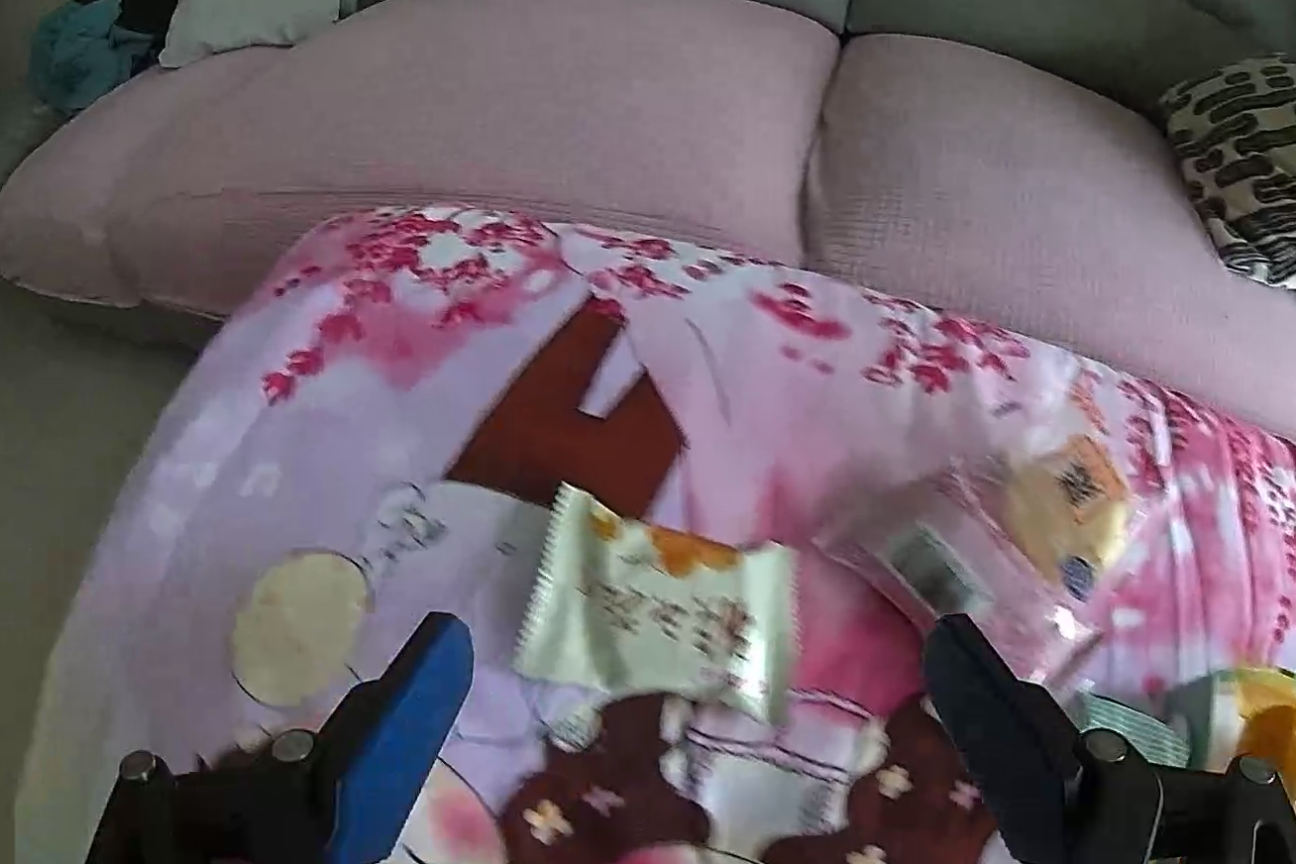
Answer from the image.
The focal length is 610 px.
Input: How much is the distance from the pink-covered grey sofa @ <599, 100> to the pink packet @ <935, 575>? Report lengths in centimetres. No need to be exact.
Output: around 43 cm
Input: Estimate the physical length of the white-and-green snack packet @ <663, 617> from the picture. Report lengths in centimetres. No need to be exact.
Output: around 9 cm
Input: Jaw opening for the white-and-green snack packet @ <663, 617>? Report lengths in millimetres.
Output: around 54 mm
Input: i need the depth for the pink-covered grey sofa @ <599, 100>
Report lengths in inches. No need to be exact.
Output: around 17 in
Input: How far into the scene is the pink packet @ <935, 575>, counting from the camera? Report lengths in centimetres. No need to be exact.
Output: around 19 cm
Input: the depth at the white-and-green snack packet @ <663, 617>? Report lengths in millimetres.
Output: around 188 mm
